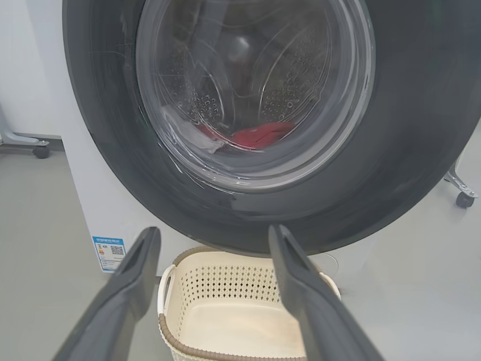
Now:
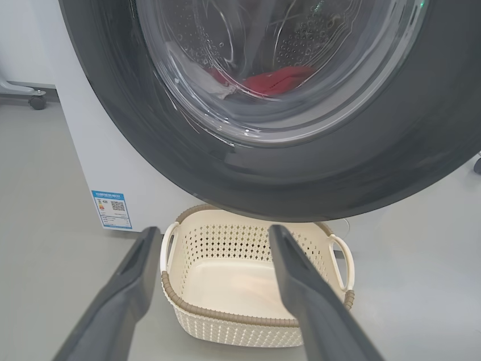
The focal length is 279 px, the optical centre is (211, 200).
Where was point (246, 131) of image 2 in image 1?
[237, 180]
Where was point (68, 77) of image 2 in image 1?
[75, 135]
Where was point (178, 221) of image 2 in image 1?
[174, 264]
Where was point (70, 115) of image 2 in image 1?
[75, 168]
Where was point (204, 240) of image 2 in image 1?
[199, 281]
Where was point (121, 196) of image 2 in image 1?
[120, 241]
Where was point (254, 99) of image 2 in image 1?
[242, 152]
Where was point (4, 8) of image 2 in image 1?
[14, 69]
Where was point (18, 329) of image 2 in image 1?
out of view
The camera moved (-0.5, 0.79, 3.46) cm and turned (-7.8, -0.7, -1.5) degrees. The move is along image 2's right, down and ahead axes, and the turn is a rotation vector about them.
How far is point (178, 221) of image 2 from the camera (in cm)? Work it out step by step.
Same point in image 1: (174, 264)
Lens distortion: small
Without the rotation = (174, 264) rotated by (7.8, 0.7, 1.5) degrees = (177, 224)
Disparity in y = 224 - 221 = 3 px, too small to triangulate
Depth by eye ≈ 51.2 cm
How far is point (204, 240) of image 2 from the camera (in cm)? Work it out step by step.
Same point in image 1: (199, 281)
Lens distortion: small
Without the rotation = (199, 281) rotated by (7.8, 0.7, 1.5) degrees = (201, 241)
Disparity in x = 201 - 204 = -3 px, too small to triangulate
Depth by eye ≈ 55.3 cm
